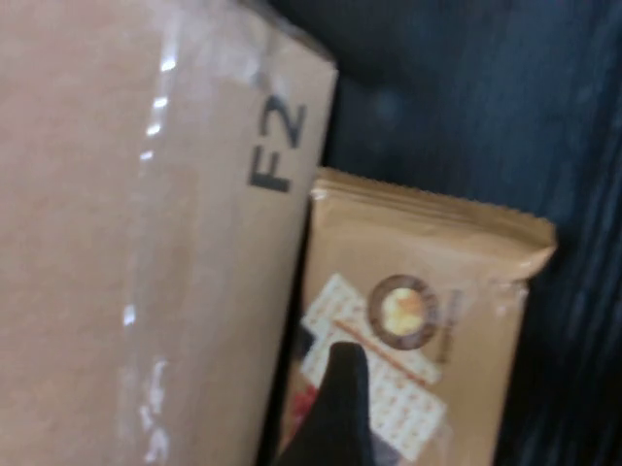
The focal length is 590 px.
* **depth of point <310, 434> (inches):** 3.1
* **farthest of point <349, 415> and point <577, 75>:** point <577, 75>
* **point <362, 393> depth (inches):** 3.6
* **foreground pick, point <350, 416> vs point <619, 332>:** point <350, 416>
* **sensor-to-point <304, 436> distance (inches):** 3.1
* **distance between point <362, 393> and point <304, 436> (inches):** 0.6
